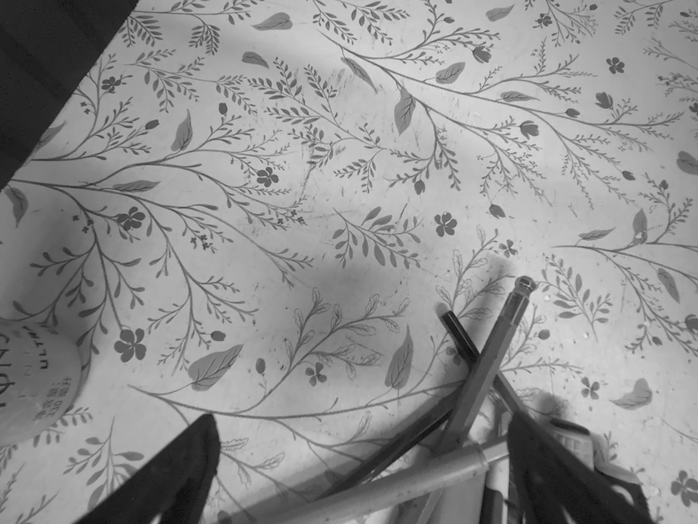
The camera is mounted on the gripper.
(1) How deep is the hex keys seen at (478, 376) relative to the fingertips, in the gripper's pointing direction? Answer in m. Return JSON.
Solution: {"result_m": 0.057}
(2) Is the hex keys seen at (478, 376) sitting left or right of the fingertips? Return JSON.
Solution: {"result": "right"}
